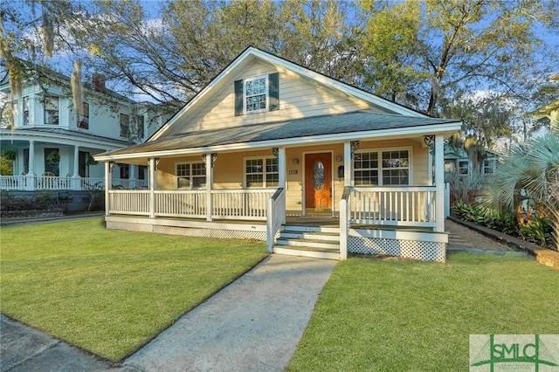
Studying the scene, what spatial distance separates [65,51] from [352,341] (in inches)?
565

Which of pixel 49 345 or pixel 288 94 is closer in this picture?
pixel 49 345

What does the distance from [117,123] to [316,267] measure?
21035mm

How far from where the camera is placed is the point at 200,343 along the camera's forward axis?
3.22 meters

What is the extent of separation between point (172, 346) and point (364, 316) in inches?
90.9

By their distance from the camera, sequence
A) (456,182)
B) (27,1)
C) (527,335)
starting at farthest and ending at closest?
1. (456,182)
2. (27,1)
3. (527,335)

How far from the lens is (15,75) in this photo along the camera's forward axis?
8.82m

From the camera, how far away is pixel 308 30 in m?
17.1

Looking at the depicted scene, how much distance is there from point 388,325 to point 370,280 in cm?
149

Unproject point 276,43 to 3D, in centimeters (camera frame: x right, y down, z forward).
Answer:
(-19, -870, 1759)

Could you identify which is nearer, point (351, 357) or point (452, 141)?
point (351, 357)

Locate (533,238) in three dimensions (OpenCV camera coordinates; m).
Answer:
(6.47, 1.35, 7.37)

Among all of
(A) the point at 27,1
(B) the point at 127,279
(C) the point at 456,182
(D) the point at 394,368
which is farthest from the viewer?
(C) the point at 456,182

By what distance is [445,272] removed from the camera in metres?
5.31

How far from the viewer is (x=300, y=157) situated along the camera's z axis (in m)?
10.3

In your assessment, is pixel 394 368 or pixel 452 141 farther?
pixel 452 141

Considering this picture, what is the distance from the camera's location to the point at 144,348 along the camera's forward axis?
313 centimetres

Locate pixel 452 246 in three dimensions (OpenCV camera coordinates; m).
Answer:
(4.45, 1.57, 7.45)

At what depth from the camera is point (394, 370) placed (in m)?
2.62

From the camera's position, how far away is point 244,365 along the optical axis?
2.80 m

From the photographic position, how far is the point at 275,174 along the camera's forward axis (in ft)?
35.0

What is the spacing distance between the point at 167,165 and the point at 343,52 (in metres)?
12.5

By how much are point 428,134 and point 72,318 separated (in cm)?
737
